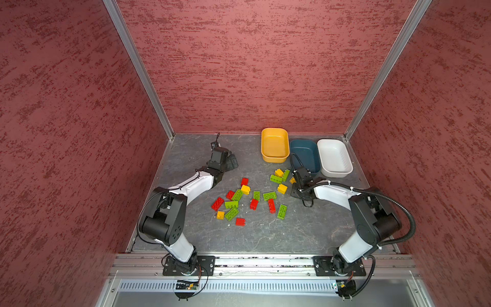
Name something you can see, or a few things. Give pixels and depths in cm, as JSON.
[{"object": "small orange lego brick", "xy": [220, 215], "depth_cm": 88.4}]
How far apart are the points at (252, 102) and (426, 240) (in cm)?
98.3
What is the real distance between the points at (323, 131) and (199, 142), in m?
0.84
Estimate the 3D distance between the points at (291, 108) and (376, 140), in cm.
48.8
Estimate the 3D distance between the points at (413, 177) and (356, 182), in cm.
26.9
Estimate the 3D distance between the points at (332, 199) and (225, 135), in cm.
81.3
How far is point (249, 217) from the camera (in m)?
0.89
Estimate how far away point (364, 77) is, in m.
0.97
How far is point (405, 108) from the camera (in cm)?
81.6
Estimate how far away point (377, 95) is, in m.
1.00
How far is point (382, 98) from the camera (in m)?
0.96
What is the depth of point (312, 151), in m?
1.14
